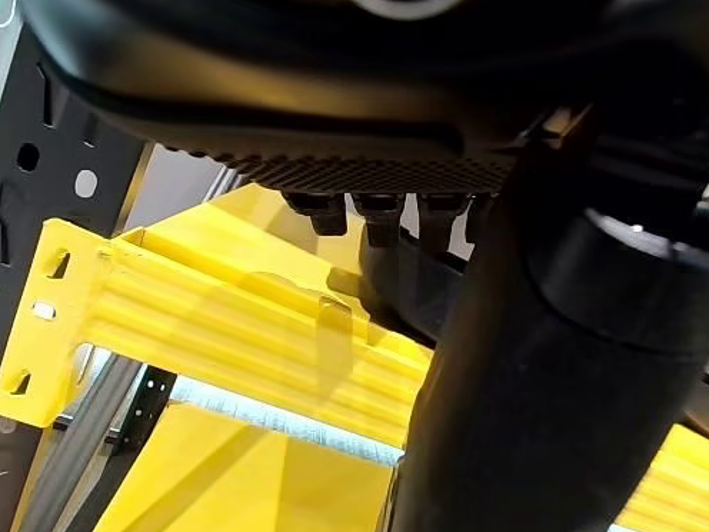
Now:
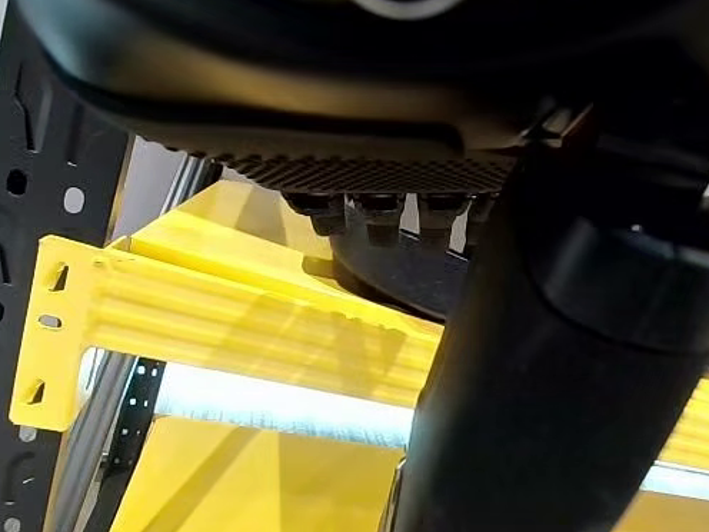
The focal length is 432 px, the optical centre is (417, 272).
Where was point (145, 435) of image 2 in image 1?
[156, 420]
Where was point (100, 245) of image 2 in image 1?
[108, 235]
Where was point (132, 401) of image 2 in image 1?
[149, 383]
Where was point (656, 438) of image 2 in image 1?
on the gripper
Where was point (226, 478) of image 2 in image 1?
[227, 477]
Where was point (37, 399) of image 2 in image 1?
[21, 390]
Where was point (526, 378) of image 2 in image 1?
on the gripper
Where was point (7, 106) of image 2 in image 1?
[28, 77]
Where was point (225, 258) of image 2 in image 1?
[239, 265]
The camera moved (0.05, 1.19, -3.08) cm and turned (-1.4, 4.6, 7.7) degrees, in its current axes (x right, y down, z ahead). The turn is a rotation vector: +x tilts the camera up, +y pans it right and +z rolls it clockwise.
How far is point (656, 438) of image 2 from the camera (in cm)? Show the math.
Match in image 1: it moves with the camera, so can't triangulate
Depth ≈ 6.2 cm
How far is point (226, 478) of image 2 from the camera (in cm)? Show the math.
Match in image 1: (227, 477)
Lens distortion: small
Corrected for the turn = (227, 477) rotated by (1.4, -4.6, -7.7) degrees = (217, 498)
Shift in y = 498 - 478 = 20 px
Pixels from centre = 498 - 272 = 226 px
Depth = (focal length × move down - pixels from centre × move ahead) / shift = (432 × 1.19 - 226 × (-3.08)) / 20 = (514.08 - (-696.08)) / 20 = 1210.16 / 20 = 60.5 cm
